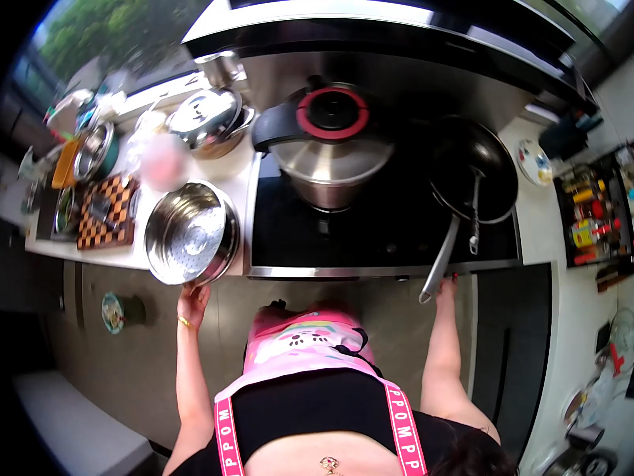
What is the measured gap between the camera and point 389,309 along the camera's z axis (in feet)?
3.771

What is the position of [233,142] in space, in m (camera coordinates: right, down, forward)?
(-0.254, -0.277, 0.655)

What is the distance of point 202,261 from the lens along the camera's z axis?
1.758ft

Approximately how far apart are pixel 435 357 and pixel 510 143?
2.624 feet

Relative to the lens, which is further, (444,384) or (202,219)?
(202,219)

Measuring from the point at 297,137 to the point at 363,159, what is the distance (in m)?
0.138

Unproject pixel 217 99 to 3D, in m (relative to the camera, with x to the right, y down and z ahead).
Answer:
(-0.307, -0.396, 0.592)

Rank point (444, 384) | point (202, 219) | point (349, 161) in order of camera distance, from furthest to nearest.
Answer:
point (202, 219) > point (349, 161) > point (444, 384)

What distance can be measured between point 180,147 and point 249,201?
0.278 metres

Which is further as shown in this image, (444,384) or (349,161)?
(349,161)

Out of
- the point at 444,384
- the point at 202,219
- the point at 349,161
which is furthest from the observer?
the point at 202,219

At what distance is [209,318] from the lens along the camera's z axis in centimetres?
128.3

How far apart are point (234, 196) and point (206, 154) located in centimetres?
15.8

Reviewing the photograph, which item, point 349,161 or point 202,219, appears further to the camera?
point 202,219

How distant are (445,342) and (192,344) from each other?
53.3cm

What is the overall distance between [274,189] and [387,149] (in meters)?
0.367

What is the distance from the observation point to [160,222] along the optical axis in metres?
0.529

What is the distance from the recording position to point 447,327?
45.1 cm

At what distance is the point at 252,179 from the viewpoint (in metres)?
0.680

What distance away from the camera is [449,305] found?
505 millimetres

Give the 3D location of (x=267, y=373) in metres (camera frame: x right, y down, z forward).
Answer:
(-0.065, 0.162, 0.257)

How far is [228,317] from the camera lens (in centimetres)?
127.0

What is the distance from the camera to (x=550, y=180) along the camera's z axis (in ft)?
1.916
